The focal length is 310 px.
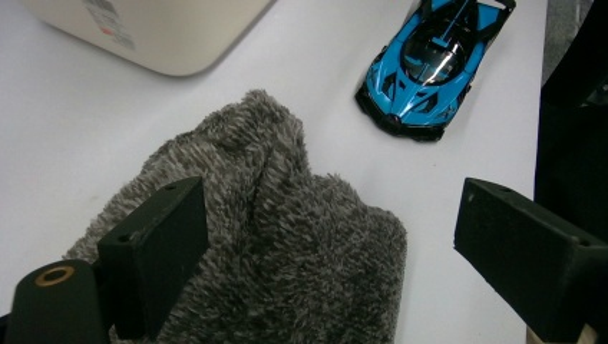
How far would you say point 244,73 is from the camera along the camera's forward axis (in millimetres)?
238

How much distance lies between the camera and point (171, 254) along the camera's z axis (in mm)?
71

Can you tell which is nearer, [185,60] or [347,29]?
[185,60]

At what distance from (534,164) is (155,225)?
0.796 ft

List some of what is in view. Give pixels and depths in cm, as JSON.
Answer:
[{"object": "grey fuzzy cloth", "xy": [273, 251], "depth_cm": 11.4}, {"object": "blue toy car", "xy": [430, 65], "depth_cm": 21.7}, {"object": "cream bin", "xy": [157, 33], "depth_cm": 18.4}]

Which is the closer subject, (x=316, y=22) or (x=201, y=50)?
(x=201, y=50)

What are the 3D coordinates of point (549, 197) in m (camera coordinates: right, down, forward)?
(0.227, 0.023, 0.285)

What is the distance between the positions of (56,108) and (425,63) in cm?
26.1

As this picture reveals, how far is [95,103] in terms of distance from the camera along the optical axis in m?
0.22

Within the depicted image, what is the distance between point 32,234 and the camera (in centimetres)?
17.8

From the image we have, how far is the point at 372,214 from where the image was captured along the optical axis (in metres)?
0.14

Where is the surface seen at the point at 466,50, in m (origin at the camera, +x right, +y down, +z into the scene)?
(0.117, -0.088, 0.223)

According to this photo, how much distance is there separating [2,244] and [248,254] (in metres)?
0.16

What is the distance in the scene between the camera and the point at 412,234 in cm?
18.8

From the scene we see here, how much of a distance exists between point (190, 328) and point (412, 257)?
126 mm

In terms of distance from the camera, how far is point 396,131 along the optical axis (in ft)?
0.70

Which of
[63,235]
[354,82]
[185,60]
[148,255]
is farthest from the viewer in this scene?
[354,82]

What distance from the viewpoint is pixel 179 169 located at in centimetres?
13.1
